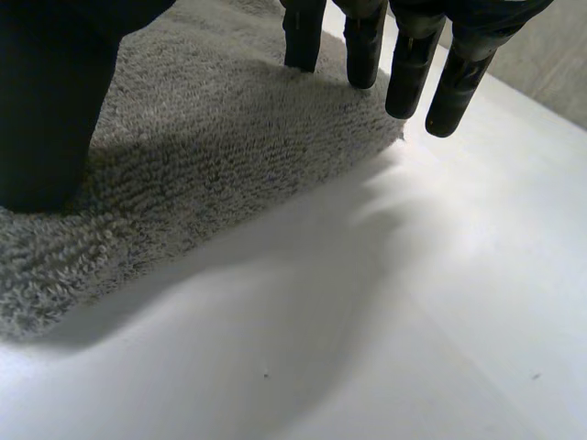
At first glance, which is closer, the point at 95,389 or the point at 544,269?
the point at 95,389

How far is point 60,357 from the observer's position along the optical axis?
0.332 feet

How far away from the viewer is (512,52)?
574 millimetres

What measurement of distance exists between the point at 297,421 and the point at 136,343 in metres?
0.054

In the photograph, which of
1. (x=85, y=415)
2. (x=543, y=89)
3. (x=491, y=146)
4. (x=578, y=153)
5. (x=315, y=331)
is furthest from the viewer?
(x=543, y=89)

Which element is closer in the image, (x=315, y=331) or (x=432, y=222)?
(x=315, y=331)

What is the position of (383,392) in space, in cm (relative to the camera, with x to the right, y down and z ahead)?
(3.2, 6.0, 12.2)

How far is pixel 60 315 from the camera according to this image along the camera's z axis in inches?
3.56

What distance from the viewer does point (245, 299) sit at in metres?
0.133

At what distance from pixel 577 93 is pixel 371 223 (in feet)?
1.761

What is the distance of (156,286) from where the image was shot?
124 millimetres

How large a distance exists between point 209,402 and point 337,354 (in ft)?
0.153

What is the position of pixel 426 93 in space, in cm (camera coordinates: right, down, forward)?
(14.5, -13.1, 38.1)

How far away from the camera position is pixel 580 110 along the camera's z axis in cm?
52.5

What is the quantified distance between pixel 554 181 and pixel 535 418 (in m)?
0.254

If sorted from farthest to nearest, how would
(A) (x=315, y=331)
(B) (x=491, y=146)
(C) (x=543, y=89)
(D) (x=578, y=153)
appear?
(C) (x=543, y=89)
(D) (x=578, y=153)
(B) (x=491, y=146)
(A) (x=315, y=331)

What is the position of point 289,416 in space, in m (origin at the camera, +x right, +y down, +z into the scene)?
(0.000, 0.060, 0.108)

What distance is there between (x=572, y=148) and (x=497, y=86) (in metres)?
0.175

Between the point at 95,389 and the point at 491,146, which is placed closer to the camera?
the point at 95,389

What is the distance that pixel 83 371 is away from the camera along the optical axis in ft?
0.329

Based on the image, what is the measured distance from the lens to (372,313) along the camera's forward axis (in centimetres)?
14.6

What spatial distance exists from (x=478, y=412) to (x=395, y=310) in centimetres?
4.5

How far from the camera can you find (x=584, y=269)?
0.221m
